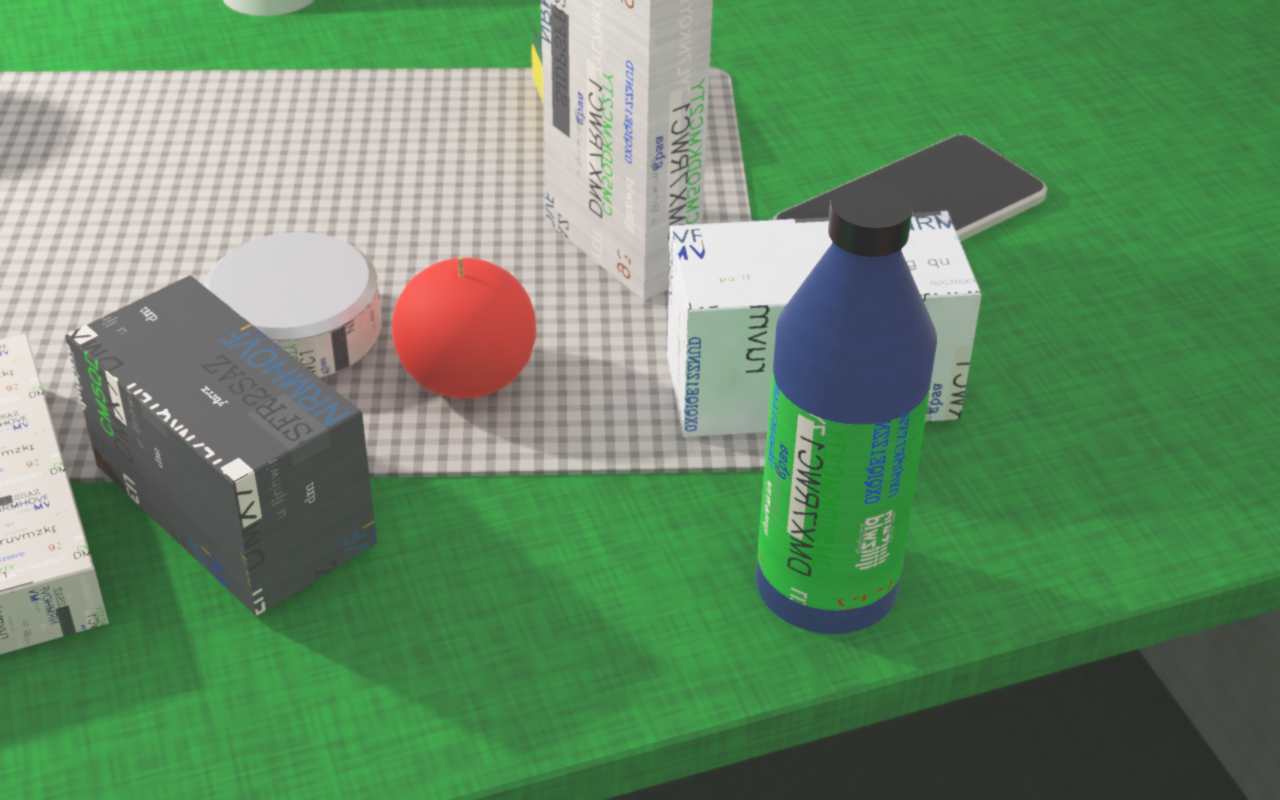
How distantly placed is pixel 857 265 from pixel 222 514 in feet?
0.914

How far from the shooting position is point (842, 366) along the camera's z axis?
68.7 centimetres

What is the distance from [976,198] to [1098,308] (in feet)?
0.332

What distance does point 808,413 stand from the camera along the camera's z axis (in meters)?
0.705

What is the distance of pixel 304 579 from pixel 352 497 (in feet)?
0.136

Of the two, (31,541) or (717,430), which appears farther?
(717,430)

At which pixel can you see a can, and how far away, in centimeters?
(304, 296), 88.7 centimeters

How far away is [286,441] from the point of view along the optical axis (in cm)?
74.4

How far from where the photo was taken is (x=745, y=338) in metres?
0.831

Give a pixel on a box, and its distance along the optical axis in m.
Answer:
(225, 441), 0.744 m

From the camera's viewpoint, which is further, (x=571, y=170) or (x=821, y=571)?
(x=571, y=170)

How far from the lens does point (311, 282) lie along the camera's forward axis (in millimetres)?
896

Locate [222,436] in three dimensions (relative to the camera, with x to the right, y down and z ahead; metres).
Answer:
(-0.169, 0.015, 0.746)

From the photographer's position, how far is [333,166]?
1.033 m

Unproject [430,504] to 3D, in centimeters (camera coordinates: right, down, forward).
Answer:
(-9.5, 4.7, 83.5)

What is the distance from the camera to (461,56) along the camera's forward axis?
3.710ft

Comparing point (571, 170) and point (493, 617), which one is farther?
point (571, 170)

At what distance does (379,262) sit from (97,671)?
0.957ft

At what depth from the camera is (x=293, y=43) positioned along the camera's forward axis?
1.139m
